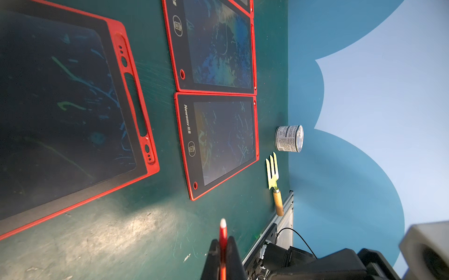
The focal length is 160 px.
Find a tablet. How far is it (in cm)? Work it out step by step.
Pixel: (217, 119)
Endpoints: (214, 94), (222, 181)
Apparent size = √((222 − 214)² + (181 − 94)²) = 87 px
True size ≈ 14.2 cm
Depth = focal length × true size ÷ apparent size = 160 × 14.2 ÷ 87 = 26.1 cm
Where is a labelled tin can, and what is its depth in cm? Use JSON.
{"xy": [289, 134], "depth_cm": 44.2}
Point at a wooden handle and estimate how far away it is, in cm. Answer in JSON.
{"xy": [276, 194], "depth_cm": 46.7}
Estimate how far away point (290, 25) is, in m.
0.49
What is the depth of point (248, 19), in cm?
31.3
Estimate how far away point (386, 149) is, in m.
0.45
